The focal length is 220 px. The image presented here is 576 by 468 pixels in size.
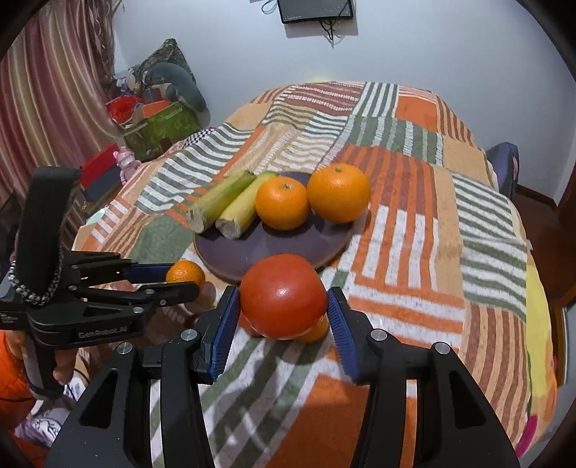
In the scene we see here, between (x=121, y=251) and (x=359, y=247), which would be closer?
(x=359, y=247)

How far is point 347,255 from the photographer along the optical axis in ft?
0.703

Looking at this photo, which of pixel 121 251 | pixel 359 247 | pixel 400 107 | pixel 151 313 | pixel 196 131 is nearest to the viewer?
pixel 151 313

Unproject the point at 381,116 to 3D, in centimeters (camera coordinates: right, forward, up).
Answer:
(22.3, 40.8, 27.3)

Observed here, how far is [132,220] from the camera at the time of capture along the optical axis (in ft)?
1.146

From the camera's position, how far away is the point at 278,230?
259 millimetres

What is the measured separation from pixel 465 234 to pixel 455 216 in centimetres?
3.1

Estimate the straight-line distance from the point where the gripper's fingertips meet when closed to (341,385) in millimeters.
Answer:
84

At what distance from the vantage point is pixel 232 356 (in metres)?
0.161

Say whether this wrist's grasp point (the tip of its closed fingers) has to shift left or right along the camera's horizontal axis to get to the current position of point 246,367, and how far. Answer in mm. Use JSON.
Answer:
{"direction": "left", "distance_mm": 29}

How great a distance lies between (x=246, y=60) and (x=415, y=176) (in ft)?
4.503

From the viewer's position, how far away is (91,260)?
0.150 metres

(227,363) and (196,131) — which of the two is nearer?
(227,363)

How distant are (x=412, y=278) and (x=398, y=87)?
0.634m

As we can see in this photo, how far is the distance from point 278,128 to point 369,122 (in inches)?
7.86

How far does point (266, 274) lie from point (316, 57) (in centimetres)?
136.7

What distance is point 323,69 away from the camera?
3.285ft

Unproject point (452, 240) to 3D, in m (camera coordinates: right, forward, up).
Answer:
(0.193, 0.198, -0.002)

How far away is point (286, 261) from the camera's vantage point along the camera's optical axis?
12.0 cm

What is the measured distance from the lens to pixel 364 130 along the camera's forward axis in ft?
1.327

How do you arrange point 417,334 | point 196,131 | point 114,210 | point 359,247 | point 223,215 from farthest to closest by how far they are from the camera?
1. point 196,131
2. point 114,210
3. point 223,215
4. point 359,247
5. point 417,334

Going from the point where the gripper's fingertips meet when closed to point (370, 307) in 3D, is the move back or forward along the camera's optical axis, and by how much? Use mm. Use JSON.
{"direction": "forward", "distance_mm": 41}

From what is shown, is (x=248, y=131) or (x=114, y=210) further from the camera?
(x=248, y=131)

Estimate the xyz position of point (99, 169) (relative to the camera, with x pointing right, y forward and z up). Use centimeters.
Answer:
(-85.6, 75.1, 32.6)

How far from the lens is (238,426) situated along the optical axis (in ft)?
0.350

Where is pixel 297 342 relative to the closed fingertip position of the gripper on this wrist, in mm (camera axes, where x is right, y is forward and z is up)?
(11, 34, -46)
